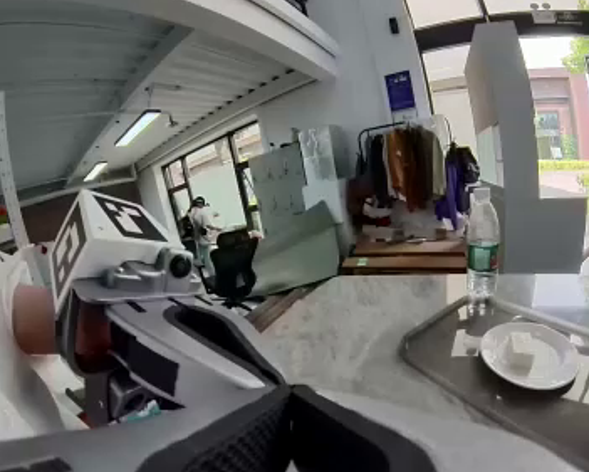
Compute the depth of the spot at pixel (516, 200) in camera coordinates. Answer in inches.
Maybe 53.0 inches.
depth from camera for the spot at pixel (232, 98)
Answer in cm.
Approximately 386.5 centimeters.
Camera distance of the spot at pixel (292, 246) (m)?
3.290 meters.
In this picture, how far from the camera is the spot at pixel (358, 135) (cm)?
Its depth is about 313.6 centimeters.
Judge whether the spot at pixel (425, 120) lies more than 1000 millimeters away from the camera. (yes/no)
Yes.
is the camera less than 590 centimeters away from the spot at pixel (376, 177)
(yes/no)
Yes.
